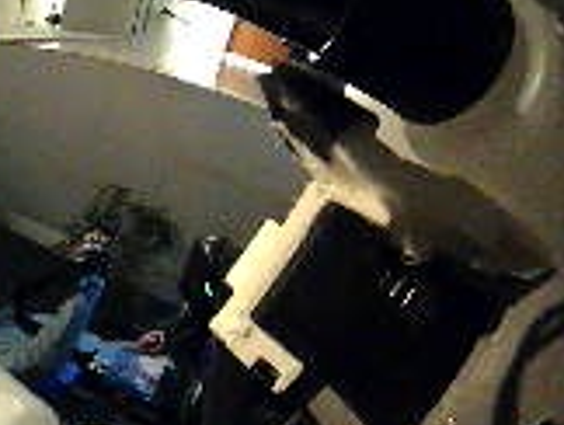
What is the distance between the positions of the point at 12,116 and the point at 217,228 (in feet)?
6.910

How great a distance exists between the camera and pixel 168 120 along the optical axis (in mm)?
1676

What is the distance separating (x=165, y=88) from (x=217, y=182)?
30.15 inches

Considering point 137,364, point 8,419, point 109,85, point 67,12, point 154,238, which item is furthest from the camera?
point 67,12

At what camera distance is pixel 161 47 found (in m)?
4.237

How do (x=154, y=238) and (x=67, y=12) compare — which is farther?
(x=67, y=12)

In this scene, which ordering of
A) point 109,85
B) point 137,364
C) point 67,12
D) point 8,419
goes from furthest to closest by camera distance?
point 67,12
point 109,85
point 137,364
point 8,419

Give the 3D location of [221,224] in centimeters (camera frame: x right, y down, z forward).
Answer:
(-47.0, 9.5, 206.1)

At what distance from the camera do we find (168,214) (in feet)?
6.456

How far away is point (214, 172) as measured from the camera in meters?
1.873

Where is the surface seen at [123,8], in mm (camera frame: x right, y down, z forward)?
(-2131, -3391, 3088)

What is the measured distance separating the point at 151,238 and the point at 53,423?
2053mm

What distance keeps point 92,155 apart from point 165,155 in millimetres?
624

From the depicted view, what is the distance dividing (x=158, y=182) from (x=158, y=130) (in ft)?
1.324

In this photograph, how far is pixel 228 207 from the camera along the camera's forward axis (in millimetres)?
2003

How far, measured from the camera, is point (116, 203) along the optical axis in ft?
5.851

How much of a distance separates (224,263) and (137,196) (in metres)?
1.333

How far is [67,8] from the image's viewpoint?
280.0cm

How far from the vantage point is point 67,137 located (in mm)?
1582

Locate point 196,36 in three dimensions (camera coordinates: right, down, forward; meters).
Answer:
(-1.463, -3.746, 4.829)

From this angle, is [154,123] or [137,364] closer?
[137,364]

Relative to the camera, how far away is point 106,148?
1.674 metres
